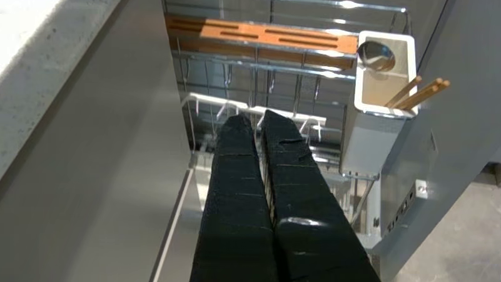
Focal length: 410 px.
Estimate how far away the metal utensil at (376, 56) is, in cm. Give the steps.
Actual size ≈ 5.3 cm
Endpoints: (357, 50), (395, 62)
Size in pixels = √((395 − 357)² + (62 − 50)²) = 40 px
Depth = focal length × actual size ÷ size in pixels = 410 × 5.3 ÷ 40 = 54.3 cm
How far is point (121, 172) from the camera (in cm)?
37.2
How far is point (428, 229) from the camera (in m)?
0.653
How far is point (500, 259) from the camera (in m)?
0.917
